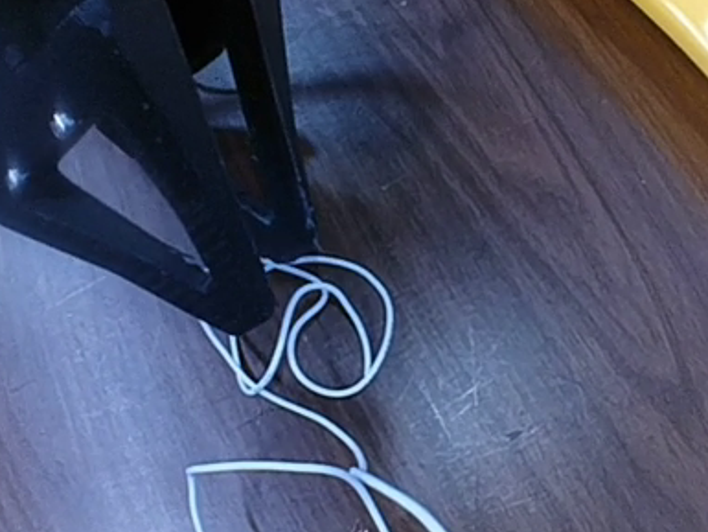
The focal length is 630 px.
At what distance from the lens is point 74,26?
0.095m

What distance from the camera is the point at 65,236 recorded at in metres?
0.130

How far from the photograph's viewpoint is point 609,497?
0.173 metres

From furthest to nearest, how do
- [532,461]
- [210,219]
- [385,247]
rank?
[385,247] > [532,461] > [210,219]

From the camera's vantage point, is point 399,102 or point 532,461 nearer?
point 532,461

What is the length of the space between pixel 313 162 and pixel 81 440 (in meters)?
0.121

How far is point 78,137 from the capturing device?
11.7cm

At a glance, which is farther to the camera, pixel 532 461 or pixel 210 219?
pixel 532 461

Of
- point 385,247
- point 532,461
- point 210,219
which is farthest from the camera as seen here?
point 385,247

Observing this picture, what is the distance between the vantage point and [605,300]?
0.189m

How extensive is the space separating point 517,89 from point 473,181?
0.040 m

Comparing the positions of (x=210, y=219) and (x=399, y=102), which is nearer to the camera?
(x=210, y=219)

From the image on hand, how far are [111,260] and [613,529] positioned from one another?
161mm

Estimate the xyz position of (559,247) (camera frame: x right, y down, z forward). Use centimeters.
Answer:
(6.7, -0.6, 19.5)

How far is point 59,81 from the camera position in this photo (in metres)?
0.102

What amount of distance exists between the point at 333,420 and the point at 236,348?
0.038 m

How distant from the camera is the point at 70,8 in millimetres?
97

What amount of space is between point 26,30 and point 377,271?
0.420ft

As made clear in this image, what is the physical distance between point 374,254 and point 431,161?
3.8 cm

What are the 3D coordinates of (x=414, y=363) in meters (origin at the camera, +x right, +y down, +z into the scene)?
(0.018, 0.030, 0.189)

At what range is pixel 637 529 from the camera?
16.9 cm

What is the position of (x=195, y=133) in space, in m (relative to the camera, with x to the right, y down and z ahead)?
(-0.031, -0.025, 0.117)

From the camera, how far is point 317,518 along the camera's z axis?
17.9 cm
